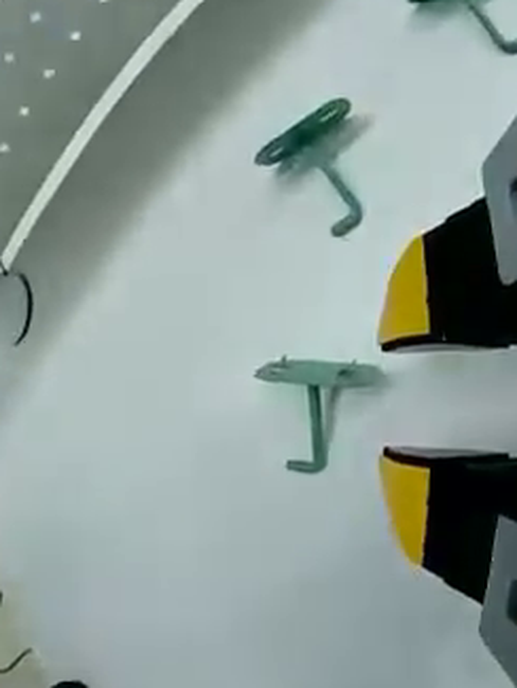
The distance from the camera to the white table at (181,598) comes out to 19.7cm.
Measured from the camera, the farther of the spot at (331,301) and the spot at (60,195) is the spot at (60,195).
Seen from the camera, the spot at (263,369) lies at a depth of 16.5cm.
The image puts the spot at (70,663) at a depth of 24.5cm.
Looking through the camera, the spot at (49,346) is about 25.5cm away.
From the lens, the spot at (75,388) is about 24.0cm away.
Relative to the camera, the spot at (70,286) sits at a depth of 24.5cm.
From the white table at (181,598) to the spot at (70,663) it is 15.0cm.
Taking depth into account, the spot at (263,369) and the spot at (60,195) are 18.5cm apart.
